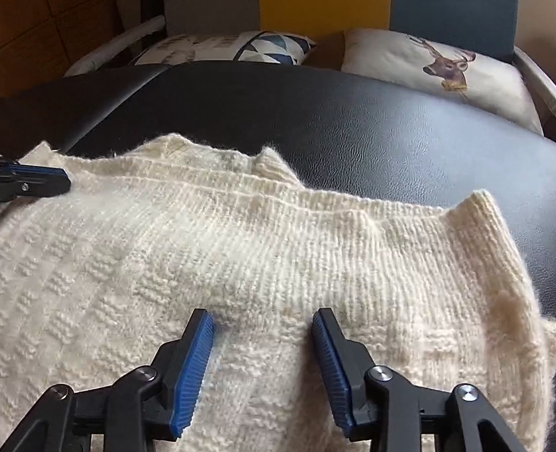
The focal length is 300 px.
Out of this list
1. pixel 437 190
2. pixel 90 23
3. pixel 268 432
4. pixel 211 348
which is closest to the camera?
pixel 268 432

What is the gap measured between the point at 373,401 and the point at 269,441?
0.047 m

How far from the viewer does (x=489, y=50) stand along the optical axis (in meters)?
0.585

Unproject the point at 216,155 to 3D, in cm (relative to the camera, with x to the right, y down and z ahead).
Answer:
(-4.2, -4.9, 20.2)

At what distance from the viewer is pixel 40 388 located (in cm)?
8.9

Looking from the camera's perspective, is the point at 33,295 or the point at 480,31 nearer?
the point at 33,295

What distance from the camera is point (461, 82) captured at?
51.0 cm

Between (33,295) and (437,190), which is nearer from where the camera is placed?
(33,295)

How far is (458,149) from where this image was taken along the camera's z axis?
0.688ft

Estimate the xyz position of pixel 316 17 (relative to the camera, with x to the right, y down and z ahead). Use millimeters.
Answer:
(121, -612, 730)

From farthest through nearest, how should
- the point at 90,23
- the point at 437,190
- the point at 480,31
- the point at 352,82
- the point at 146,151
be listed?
the point at 90,23 → the point at 480,31 → the point at 352,82 → the point at 146,151 → the point at 437,190

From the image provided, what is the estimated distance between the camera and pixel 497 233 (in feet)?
0.434

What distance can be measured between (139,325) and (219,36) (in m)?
0.809

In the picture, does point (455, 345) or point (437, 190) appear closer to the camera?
point (455, 345)

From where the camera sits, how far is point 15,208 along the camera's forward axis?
6.40 inches

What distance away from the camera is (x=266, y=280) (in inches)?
5.36

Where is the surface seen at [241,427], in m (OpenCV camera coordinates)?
(-0.013, 0.075, 0.094)

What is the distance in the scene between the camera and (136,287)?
13.1cm

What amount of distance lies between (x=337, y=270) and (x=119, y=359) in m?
0.108

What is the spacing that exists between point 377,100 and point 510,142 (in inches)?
5.60

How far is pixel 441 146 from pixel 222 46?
627 millimetres

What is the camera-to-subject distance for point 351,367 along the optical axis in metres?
0.081
